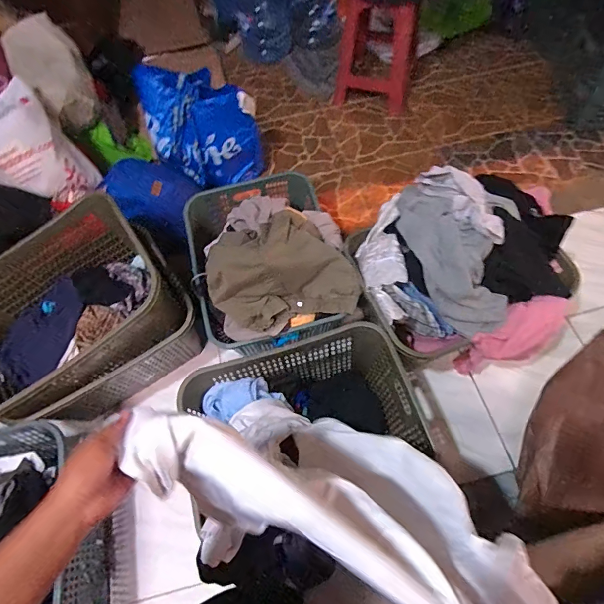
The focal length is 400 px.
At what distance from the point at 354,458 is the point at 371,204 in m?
1.041

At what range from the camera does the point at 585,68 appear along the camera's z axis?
172.4cm

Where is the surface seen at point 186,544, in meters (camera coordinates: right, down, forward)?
(-0.349, 0.730, 1.193)

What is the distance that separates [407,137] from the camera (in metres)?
1.738

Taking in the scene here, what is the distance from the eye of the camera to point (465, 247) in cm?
95.5

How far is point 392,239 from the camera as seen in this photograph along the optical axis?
1044 millimetres

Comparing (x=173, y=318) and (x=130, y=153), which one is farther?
(x=130, y=153)

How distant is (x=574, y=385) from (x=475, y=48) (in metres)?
1.791

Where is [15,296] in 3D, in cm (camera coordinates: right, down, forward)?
(-85.8, -1.7, 118.6)

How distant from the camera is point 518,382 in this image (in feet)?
4.205

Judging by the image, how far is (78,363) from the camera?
3.149ft

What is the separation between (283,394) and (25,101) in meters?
1.178

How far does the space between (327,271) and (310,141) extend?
3.058ft

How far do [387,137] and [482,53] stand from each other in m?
0.733

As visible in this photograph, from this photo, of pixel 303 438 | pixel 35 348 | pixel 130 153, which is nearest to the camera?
pixel 303 438

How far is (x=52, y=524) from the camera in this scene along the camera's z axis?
37.7 centimetres

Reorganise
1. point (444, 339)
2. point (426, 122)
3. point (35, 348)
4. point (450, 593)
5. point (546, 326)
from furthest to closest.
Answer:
point (426, 122), point (35, 348), point (444, 339), point (546, 326), point (450, 593)

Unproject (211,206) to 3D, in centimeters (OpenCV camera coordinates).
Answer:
(-30.2, -31.8, 132.6)

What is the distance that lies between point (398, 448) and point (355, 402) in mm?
376

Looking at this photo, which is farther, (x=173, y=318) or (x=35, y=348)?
(x=35, y=348)

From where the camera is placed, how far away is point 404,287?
104.7 cm

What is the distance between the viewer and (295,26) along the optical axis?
1998 mm

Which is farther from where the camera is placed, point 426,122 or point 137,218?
point 426,122
